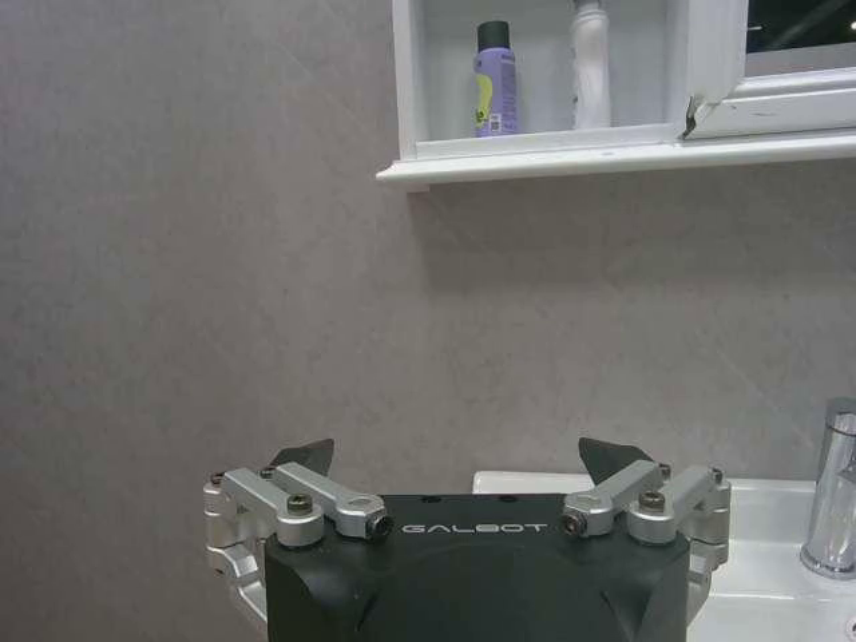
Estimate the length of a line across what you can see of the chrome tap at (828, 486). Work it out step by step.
True span ≈ 19.2 cm
Edges: (828, 404), (828, 577)
Span in the image = 577 - 404 = 173 px
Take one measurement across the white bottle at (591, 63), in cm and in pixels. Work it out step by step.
True span ≈ 3.3 cm
Edges: (573, 65), (607, 63)
Span in the image = √((607 - 573)² + (65 - 63)²) = 34 px
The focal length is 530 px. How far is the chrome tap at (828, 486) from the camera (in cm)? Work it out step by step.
Depth = focal length × true span / span in the image = 530 × 19.2 / 173 = 58.8 cm
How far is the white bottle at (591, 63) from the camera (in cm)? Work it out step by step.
Depth = focal length × true span / span in the image = 530 × 3.3 / 34 = 51.4 cm
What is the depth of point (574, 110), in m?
0.562
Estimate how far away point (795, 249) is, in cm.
59.0
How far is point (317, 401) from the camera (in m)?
0.738
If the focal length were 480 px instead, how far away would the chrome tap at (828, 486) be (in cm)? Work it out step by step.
Depth = focal length × true span / span in the image = 480 × 19.2 / 173 = 53.3 cm
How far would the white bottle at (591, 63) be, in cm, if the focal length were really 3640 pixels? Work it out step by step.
Depth = focal length × true span / span in the image = 3640 × 3.3 / 34 = 353.3 cm
